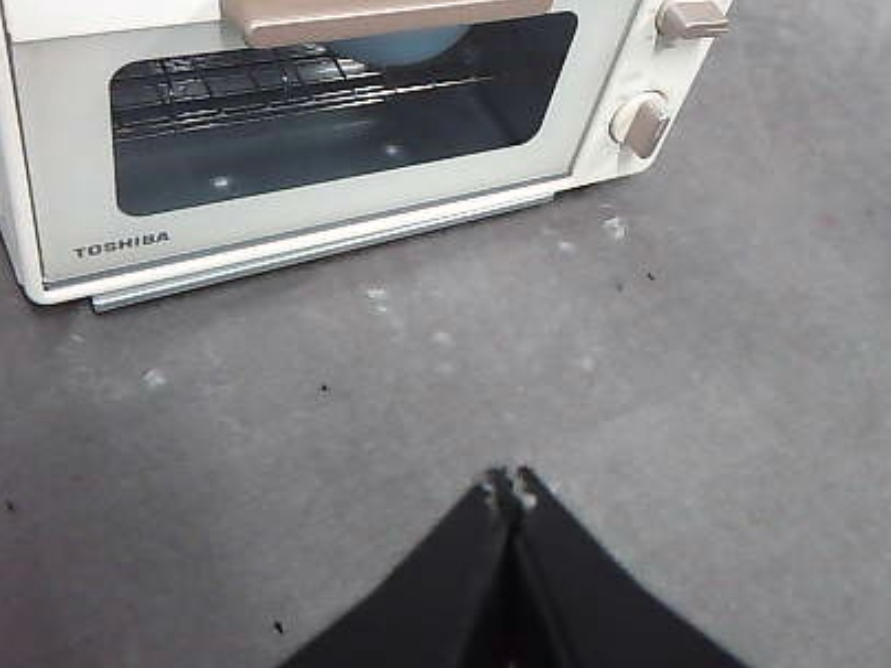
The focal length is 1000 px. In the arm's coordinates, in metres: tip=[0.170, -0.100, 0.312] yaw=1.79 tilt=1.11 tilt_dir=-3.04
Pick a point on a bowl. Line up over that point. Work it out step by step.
Bowl: pixel (415, 47)
Going straight down, the gripper lands: below the image
Offset right in the image ≈ -0.007 m
Offset up in the image ≈ 0.346 m
Image right, in the arm's axes = (cos(yaw), sin(yaw)) = (cos(1.79), sin(1.79)) = (-0.217, 0.976)
Image up, in the arm's axes = (-sin(yaw), cos(yaw)) = (-0.976, -0.217)
Move = offset right * image right + offset up * image up = -0.007 * (-0.217, 0.976) + 0.346 * (-0.976, -0.217) = (-0.336, -0.082) m
Target = tip + move = (0.170, -0.100) + (-0.336, -0.082) = (-0.166, -0.182) m
Length of the move = sqrt((-0.336)^2 + (-0.082)^2) = 0.346 m
Lined up already (within 0.02 m)? 0.346 >= 0.02, so no
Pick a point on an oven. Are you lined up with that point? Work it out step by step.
Oven: pixel (318, 14)
Going straight down, the gripper lands: below the image
Offset right in the image ≈ -0.048 m
Offset up in the image ≈ 0.271 m
Image right, in the arm's axes = (cos(yaw), sin(yaw)) = (cos(1.79), sin(1.79)) = (-0.217, 0.976)
Image up, in the arm's axes = (-sin(yaw), cos(yaw)) = (-0.976, -0.217)
Move = offset right * image right + offset up * image up = -0.048 * (-0.217, 0.976) + 0.271 * (-0.976, -0.217) = (-0.254, -0.106) m
Target = tip + move = (0.170, -0.100) + (-0.254, -0.106) = (-0.084, -0.206) m
Length of the move = sqrt((-0.254)^2 + (-0.106)^2) = 0.275 m
Lined up (within 0.02 m)? 0.275 >= 0.02, so no
